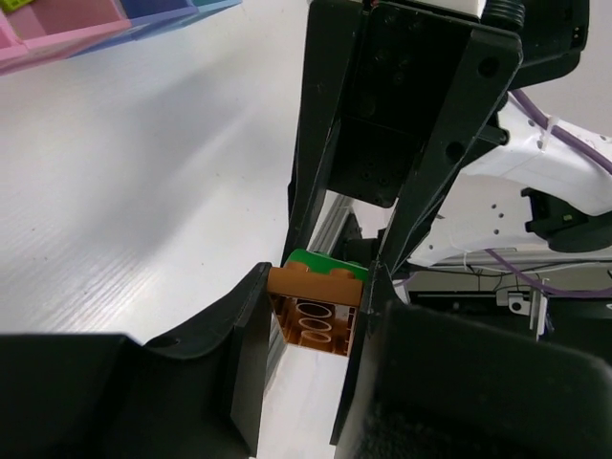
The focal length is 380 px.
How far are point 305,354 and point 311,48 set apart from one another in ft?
1.534

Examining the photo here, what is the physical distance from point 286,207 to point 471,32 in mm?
414

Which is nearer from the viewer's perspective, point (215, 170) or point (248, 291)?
point (248, 291)

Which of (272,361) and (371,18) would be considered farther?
(272,361)

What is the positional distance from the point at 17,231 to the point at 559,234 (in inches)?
19.58

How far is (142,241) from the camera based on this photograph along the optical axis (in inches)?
12.58

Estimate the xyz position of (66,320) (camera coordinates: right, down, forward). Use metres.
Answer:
(-0.166, 0.061, 0.258)

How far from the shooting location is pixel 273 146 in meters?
0.523

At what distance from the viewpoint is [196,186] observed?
0.382m

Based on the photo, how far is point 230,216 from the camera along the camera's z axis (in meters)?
0.429

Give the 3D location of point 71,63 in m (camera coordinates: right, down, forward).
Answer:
(-0.174, -0.125, 0.275)

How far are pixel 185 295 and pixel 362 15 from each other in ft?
0.954

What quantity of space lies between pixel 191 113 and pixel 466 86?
30.5cm

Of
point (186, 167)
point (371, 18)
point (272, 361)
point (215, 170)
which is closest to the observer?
point (371, 18)

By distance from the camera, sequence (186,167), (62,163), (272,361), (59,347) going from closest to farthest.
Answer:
(59,347)
(62,163)
(186,167)
(272,361)

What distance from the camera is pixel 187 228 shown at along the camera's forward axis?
367 millimetres

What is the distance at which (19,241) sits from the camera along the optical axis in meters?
0.237

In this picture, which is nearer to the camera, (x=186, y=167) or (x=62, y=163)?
(x=62, y=163)

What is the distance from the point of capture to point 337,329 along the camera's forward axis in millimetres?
150

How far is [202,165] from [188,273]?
0.112 m

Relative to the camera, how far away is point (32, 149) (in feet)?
0.810

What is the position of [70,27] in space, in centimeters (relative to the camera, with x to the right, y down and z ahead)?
(-15.7, -13.7, 24.8)

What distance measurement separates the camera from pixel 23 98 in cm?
24.4
